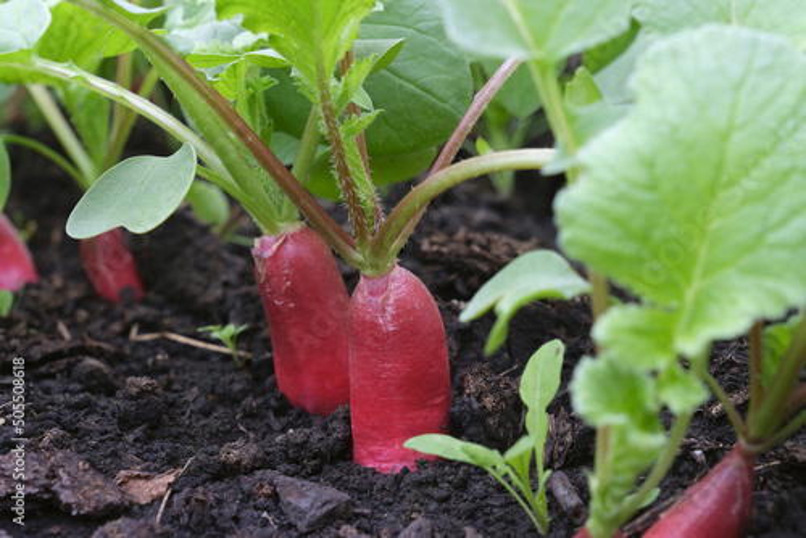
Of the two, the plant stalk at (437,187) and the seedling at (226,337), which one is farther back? I think the seedling.
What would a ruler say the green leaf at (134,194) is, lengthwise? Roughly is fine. I'd guess 3 centimetres.
